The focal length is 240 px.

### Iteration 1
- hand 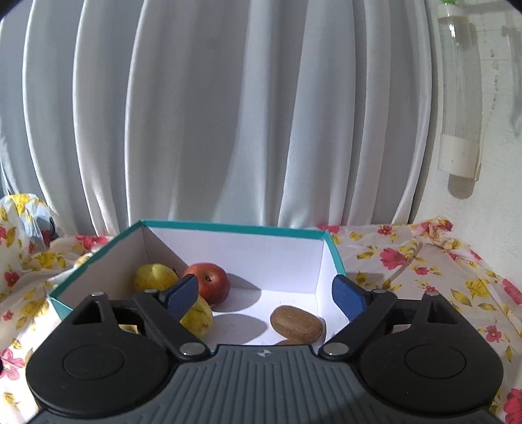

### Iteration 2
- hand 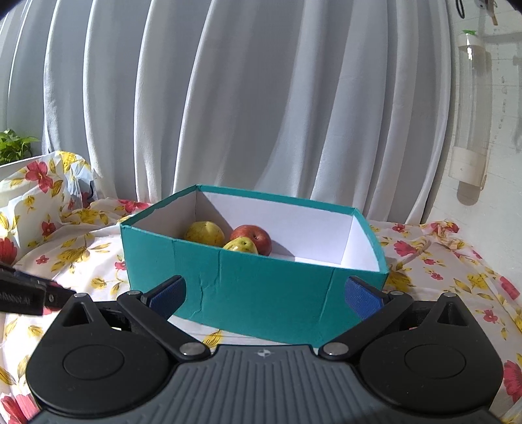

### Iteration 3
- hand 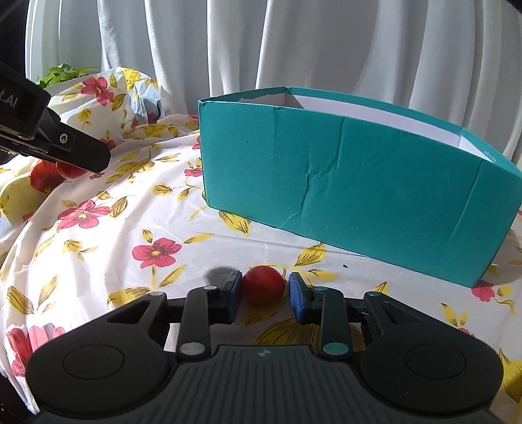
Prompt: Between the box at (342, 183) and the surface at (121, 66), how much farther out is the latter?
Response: Approx. 31.3 centimeters

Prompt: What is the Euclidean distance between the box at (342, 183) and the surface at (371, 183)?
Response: Approx. 2.2 centimeters

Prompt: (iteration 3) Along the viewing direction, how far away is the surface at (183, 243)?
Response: Approx. 20.5 centimeters

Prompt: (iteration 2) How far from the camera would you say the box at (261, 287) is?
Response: Approx. 22.2 centimeters

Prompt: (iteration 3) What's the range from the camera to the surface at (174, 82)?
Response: Approx. 48.6 centimeters

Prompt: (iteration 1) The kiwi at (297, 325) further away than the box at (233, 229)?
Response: No

